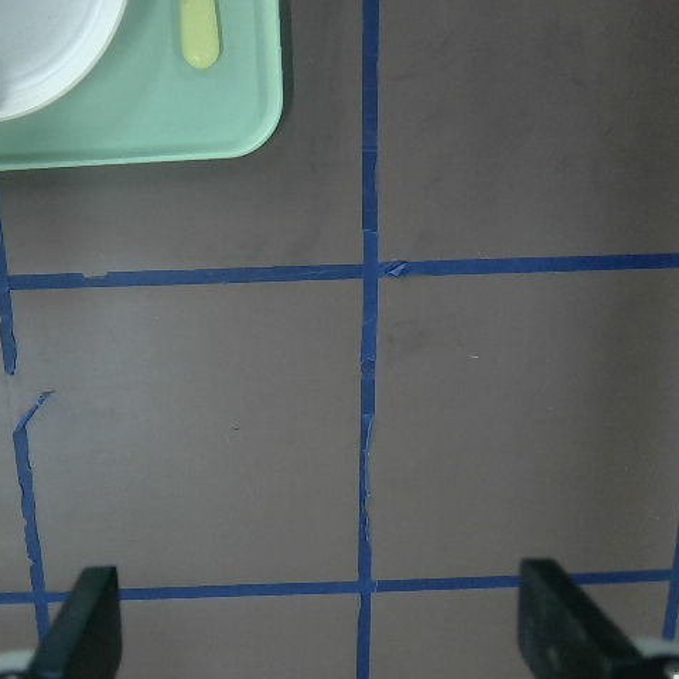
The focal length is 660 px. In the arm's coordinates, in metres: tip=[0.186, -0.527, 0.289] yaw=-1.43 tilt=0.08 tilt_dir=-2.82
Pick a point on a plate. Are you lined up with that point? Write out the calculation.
Plate: at (41, 45)
Going straight down, the gripper lands at: (280, 349)
Error right in the picture ≈ -0.139 m
Error up in the picture ≈ 0.194 m
Picture right, in the arm's axes = (cos(yaw), sin(yaw)) = (cos(-1.43), sin(-1.43)) = (0.140, -0.990)
Picture up, in the arm's axes = (-sin(yaw), cos(yaw)) = (0.990, 0.140)
Move = error right · picture right + error up · picture up = -0.139 · (0.140, -0.990) + 0.194 · (0.990, 0.140) = (0.173, 0.165) m
Target = tip + move = (0.186, -0.527) + (0.173, 0.165) = (0.359, -0.362) m
Length of the move = √(0.173² + 0.165²) = 0.239 m
Lined up (within 0.02 m)? 0.239 ≥ 0.02, so no
